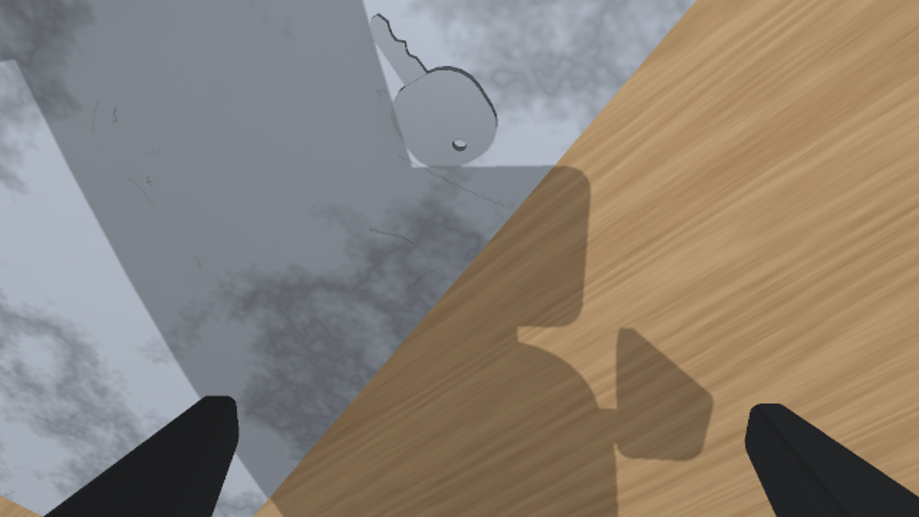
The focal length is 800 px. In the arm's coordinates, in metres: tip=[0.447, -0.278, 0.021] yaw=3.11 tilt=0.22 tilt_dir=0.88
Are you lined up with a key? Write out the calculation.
Key: at (435, 105)
Going straight down, the gripper lands at: (538, 112)
Gap right in the image ≈ -0.027 m
Gap up in the image ≈ 0.001 m
Image right, in the arm's axes = (cos(yaw), sin(yaw)) = (cos(3.11), sin(3.11)) = (-1.000, 0.032)
Image up, in the arm's axes = (-sin(yaw), cos(yaw)) = (-0.032, -1.000)
Move = gap right × image right + gap up × image up = -0.027 × (-1.000, 0.032) + 0.001 × (-0.032, -1.000) = (0.027, -0.002) m
New position = tip + move = (0.447, -0.278) + (0.027, -0.002) = (0.474, -0.280) m
Distance to move = √(0.027² + (-0.002)²) = 0.027 m
Lined up (within 0.02 m)? 0.027 ≥ 0.02, so no
